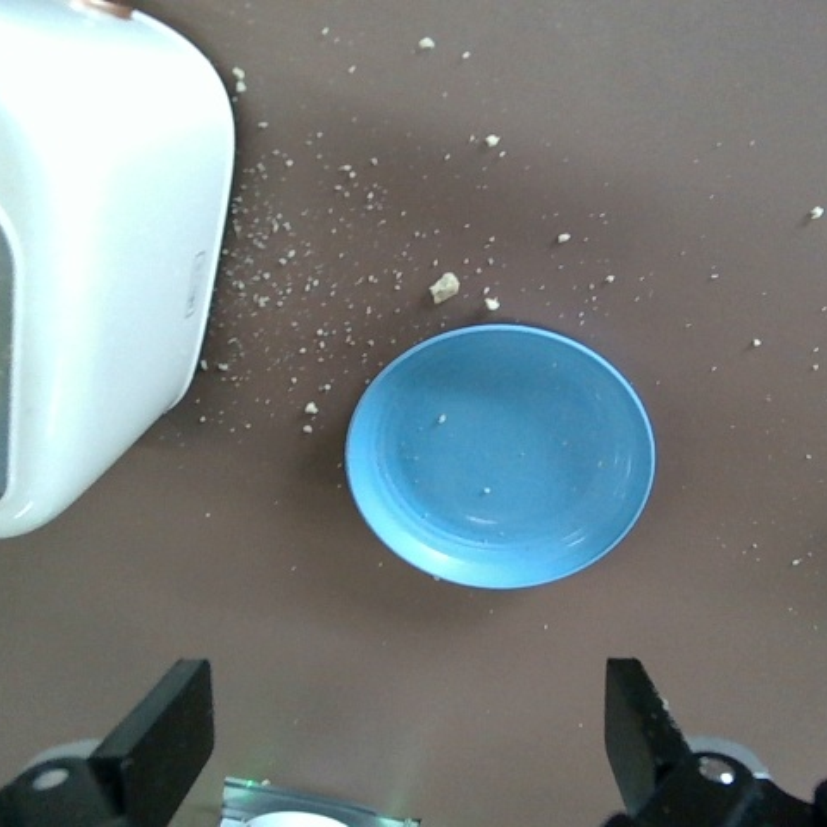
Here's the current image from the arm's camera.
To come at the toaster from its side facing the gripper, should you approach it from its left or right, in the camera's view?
right
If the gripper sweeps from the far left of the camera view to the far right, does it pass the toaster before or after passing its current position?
before
